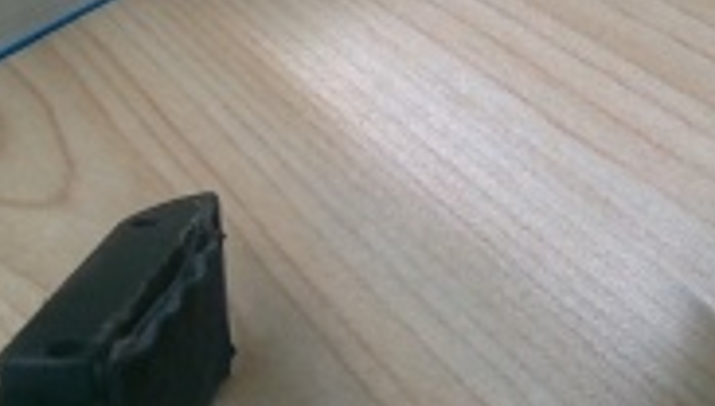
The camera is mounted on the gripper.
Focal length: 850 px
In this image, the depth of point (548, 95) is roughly 124 millimetres.
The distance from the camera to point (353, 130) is 123 millimetres.
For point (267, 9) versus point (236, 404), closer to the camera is point (236, 404).
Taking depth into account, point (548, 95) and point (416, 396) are 49 millimetres apart.
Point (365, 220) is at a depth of 116 millimetres.
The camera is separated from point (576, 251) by 112 millimetres.
